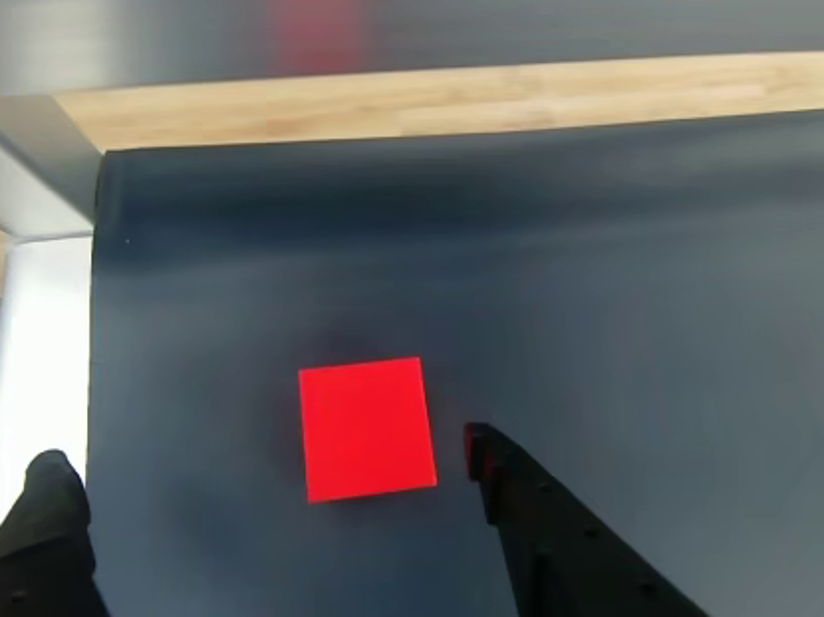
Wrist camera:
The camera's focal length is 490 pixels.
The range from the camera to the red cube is 4.5 in.
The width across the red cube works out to 1.2 in.
